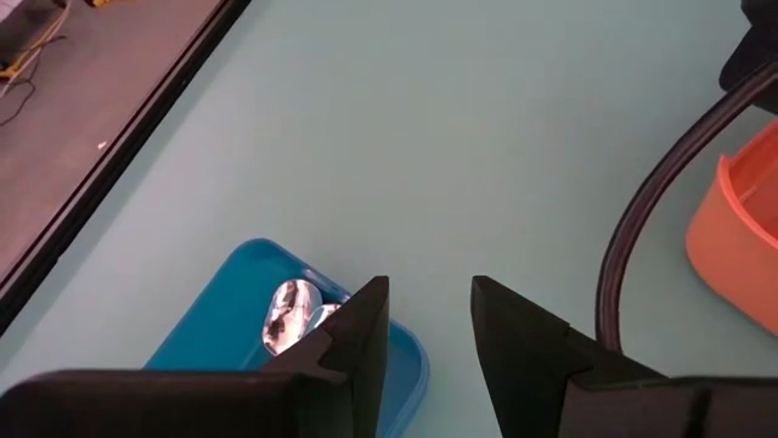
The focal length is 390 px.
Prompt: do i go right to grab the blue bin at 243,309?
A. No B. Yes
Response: A

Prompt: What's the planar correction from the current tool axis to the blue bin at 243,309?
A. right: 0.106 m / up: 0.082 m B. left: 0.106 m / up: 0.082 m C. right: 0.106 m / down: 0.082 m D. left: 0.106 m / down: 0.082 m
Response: D

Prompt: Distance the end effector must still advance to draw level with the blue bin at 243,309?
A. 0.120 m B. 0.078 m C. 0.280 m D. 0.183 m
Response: A

